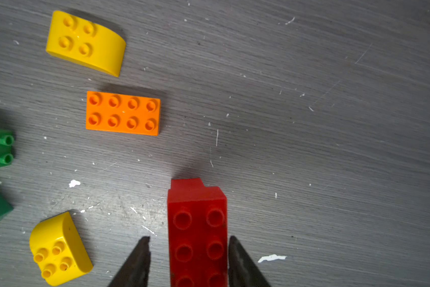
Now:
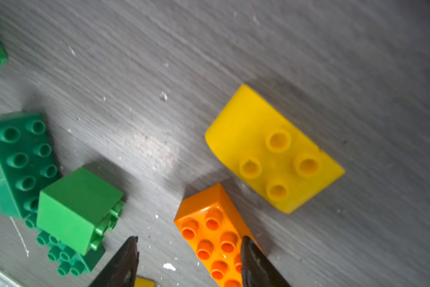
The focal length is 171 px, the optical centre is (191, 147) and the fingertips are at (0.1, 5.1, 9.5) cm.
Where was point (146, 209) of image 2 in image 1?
[34, 136]
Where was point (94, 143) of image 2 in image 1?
out of view
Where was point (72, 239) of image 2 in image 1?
out of view
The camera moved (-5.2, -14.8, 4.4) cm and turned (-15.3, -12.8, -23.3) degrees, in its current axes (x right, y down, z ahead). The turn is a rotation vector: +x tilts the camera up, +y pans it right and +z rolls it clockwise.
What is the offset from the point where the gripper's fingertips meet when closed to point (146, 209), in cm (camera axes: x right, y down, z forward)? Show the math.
Match in image 1: (34, 136)
Lens distortion: small
Corrected for the turn = (34, 136) rotated by (15.3, 12.8, 23.3) degrees = (106, 43)
Disparity in y = 43 − 209 = -166 px
Pixels from centre = 43 − 147 = -104 px
Depth = (focal length × move down − pixels from centre × move ahead) / disparity = (171 × (-14.8) − (-104) × 4.4) / (-166) = (-2530.8 − (-457.6)) / (-166) = -2073.2 / (-166) = 12.5 cm
Right of the camera ≈ -3.3 cm
Down from the camera ≈ 4.3 cm
Offset = (right, down, depth) − fingertips = (-3.3, 4.3, 12.5) − (0.1, 5.1, 9.5) = (-3.4, -0.8, 3.0) cm
Between the fingers? no
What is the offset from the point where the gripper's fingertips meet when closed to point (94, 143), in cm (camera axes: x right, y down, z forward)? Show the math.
Match in image 1: out of view, so can't triangulate
Depth ≈ 12.0 cm
Right of the camera = (x − centre x) × depth / focal length = (94 − 191) × 12.0 / 171 = -6.8 cm
Down from the camera = (y − centre y) × depth / focal length = (143 − 147) × 12.0 / 171 = -0.3 cm
Offset = (right, down, depth) − fingertips = (-6.8, -0.3, 12.0) − (0.1, 5.1, 9.5) = (-6.9, -5.4, 2.5) cm
Between the fingers? no
